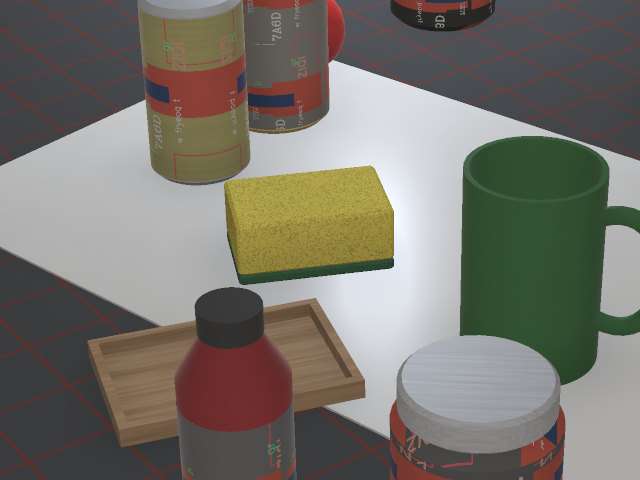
Query: Depth of the sponge at (309, 225) from the viewer?
Result: 960 mm
Query: Tell me how far into the scene the can at (195, 88) sits, measured from the camera.
Result: 1045 mm
Query: For this image, determine the depth of the bottle at (234, 394).
Result: 724 mm
Query: How far would I have to move to get from the jar at (477, 413) to the sponge at (309, 225) in a straight line?
Result: 340 mm
Query: What's the z-distance of the point at (517, 271) from the camera?
Result: 841 mm
Query: Give the depth of the point at (143, 199) relative to the camera.
Result: 1068 mm
Query: From the camera's point of view, is the jar at (477, 413) more than 800 mm away? Reply YES or NO.
Result: NO
